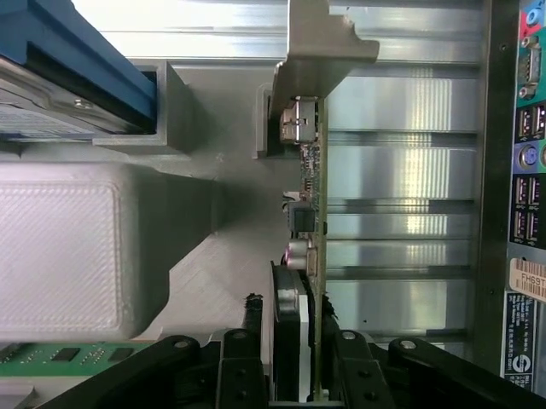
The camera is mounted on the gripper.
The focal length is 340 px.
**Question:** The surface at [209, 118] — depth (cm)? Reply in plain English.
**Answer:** Seen from the camera, the surface at [209, 118] lies at a depth of 18.8 cm.

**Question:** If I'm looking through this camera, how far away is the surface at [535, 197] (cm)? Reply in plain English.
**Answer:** Measured from the camera, the surface at [535, 197] is 16.5 cm away.

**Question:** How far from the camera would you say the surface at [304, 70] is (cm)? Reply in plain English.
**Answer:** The surface at [304, 70] sits 7.8 cm from the camera.

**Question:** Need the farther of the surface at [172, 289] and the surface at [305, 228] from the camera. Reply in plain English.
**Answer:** Given the surface at [172, 289] and the surface at [305, 228], the farther one from the lens is the surface at [172, 289].

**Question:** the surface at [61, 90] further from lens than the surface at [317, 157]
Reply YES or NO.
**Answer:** NO

